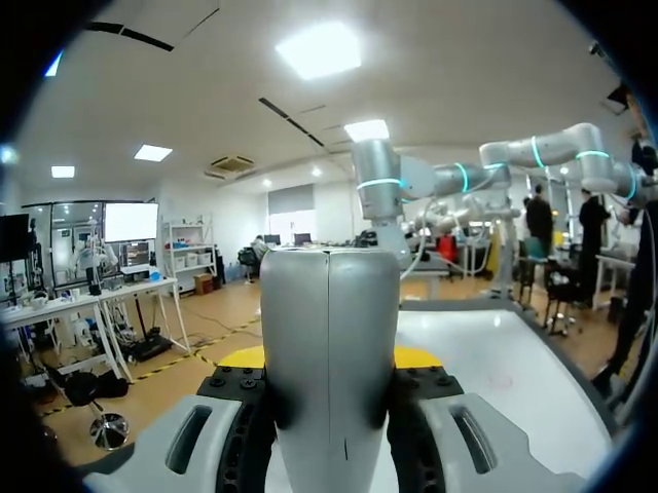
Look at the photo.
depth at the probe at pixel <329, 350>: 0.2 feet
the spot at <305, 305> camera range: 0.2 feet
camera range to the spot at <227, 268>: 16.3 feet
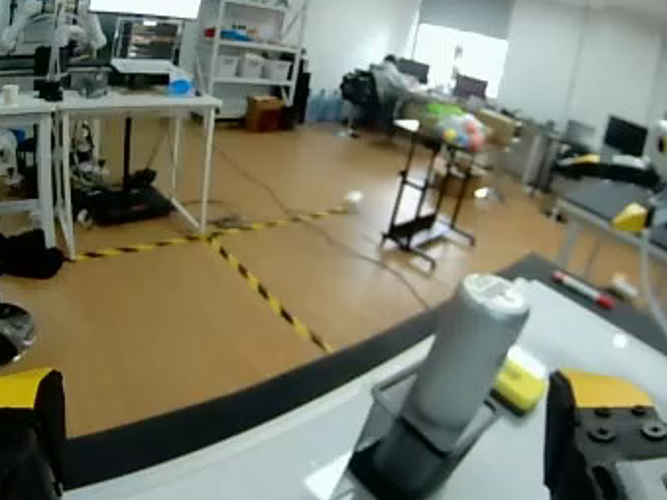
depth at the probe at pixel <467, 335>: 0.8 feet
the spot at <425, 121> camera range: 7.3 feet
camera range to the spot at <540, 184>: 15.0 feet
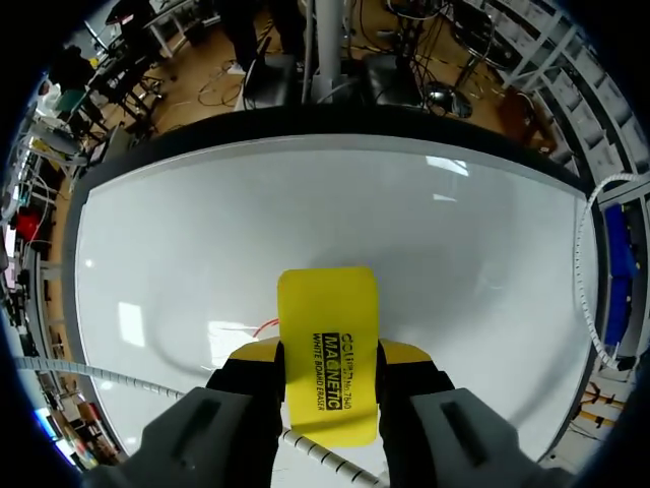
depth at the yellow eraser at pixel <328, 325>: 0.3 feet
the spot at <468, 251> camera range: 0.5 feet
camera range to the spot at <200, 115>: 3.5 feet
